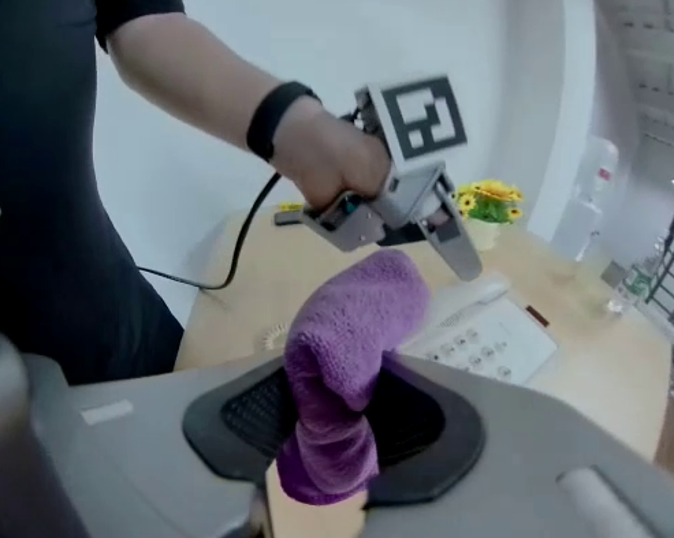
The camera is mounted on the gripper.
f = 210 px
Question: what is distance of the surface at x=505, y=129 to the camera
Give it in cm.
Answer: around 73.6 cm

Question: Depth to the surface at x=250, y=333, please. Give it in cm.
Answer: around 27.9 cm

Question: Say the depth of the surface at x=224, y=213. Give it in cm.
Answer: around 65.9 cm

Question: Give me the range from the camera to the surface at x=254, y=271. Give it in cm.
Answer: around 39.7 cm

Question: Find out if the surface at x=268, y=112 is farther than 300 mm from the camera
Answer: no

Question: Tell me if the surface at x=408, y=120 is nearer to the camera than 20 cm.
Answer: yes

